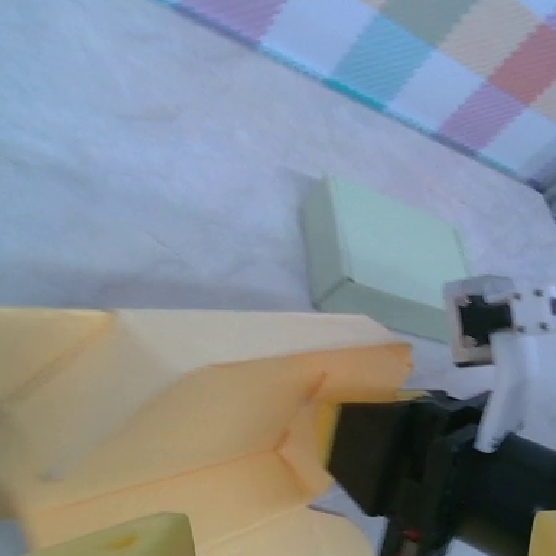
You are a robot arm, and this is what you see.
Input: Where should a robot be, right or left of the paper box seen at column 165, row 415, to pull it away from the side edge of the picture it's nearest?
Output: Right
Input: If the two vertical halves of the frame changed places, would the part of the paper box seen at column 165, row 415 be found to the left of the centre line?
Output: No
